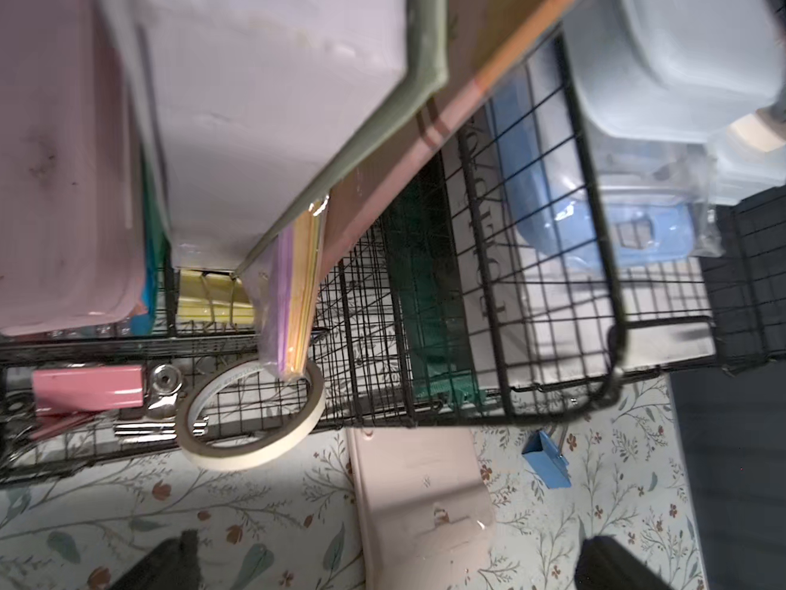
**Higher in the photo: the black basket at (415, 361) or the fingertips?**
the black basket at (415, 361)

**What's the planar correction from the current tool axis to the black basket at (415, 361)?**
right: 20 millimetres and down: 35 millimetres

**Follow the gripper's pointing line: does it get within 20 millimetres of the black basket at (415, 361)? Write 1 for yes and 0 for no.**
0

